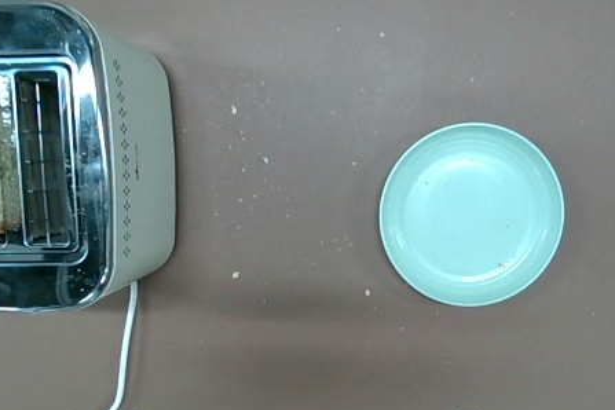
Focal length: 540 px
How wide should I open the fingers to get around the blue plate @ (472, 212)? A rough figure will do.
=> 20 centimeters
Of the blue plate @ (472, 212) and the toaster @ (80, 95), which lies nearer to the camera?
=> the toaster
